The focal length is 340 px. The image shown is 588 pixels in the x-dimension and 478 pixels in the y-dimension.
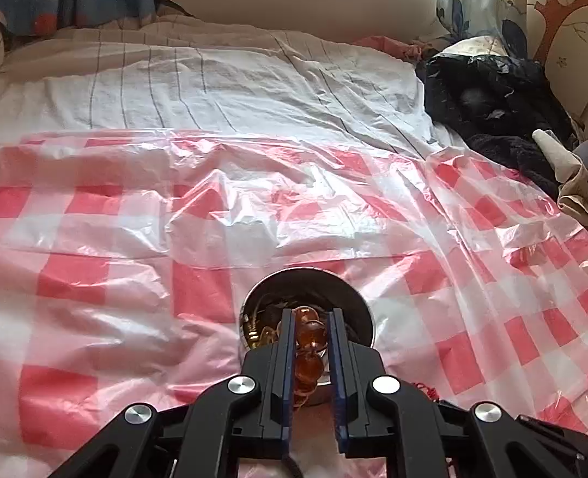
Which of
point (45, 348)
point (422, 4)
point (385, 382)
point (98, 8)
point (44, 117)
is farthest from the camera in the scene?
point (422, 4)

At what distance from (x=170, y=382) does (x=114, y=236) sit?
13.4 cm

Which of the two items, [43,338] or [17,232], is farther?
[17,232]

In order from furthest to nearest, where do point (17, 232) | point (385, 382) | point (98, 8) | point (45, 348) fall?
point (98, 8) > point (17, 232) > point (45, 348) > point (385, 382)

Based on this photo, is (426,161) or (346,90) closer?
(426,161)

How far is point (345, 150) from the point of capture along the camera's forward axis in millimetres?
502

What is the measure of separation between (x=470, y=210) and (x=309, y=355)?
18.21 inches

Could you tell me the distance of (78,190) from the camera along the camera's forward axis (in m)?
0.302

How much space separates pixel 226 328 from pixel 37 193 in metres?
0.252

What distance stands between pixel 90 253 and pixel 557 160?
2.589 ft

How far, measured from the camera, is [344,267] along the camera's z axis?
12.73 inches

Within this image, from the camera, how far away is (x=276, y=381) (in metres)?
0.082

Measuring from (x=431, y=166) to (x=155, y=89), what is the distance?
0.509 meters

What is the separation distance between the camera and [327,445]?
20.7 cm

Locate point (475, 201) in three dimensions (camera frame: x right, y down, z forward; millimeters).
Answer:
(291, -60, 482)

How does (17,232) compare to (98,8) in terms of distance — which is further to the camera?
(98,8)

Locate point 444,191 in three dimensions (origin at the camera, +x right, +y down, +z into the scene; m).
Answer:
(0.246, -0.078, 0.506)

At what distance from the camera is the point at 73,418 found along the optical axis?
15.3 centimetres

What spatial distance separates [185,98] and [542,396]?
2.148ft

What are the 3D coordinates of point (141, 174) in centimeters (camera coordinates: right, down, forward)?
(-16.7, -7.0, 33.6)

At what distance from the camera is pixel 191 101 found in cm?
52.0

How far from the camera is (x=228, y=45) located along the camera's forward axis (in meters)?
0.695

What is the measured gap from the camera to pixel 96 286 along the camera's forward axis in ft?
0.713
